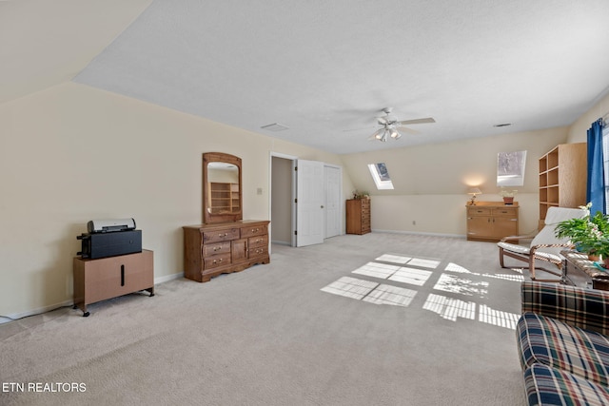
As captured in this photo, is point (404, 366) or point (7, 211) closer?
point (404, 366)

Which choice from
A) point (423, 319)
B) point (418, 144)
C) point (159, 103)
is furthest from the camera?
point (418, 144)

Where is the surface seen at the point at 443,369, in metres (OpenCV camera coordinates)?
(0.95, 1.13, 1.77)

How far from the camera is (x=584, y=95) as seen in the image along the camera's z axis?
349 cm

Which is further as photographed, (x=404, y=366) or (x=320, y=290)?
(x=320, y=290)

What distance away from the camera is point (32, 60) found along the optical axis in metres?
1.95

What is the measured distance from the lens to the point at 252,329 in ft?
7.69

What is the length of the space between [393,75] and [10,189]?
4.10 meters

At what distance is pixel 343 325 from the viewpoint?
2.40 metres

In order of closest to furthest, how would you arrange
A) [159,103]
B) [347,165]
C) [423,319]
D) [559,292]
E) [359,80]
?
[559,292]
[423,319]
[359,80]
[159,103]
[347,165]

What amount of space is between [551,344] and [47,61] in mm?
3886

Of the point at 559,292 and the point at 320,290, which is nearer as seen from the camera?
the point at 559,292

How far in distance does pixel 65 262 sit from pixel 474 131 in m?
6.95

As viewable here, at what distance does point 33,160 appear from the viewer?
271 centimetres

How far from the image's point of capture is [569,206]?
4055 mm

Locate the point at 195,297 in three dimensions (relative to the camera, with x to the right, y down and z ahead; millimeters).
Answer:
(-1309, 1132, 3127)

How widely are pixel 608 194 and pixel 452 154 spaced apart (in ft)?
10.7

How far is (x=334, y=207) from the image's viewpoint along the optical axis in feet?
26.0

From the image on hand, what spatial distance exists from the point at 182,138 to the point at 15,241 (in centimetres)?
221

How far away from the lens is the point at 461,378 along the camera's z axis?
168 centimetres

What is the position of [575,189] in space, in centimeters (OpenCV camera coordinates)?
(415, -20, 399)

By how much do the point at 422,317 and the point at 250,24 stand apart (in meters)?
3.01

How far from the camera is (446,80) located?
2.97 m
